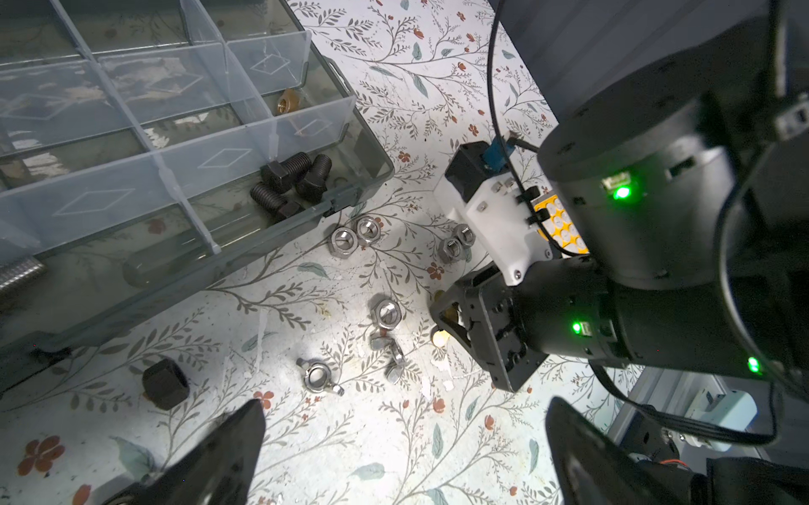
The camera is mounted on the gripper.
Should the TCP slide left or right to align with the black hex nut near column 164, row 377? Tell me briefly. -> My answer: left.
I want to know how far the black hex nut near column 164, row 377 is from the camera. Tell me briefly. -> 164 millimeters from the camera.
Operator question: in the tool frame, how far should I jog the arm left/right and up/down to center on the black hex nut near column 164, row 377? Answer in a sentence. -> It's 138 millimeters left and 46 millimeters down.
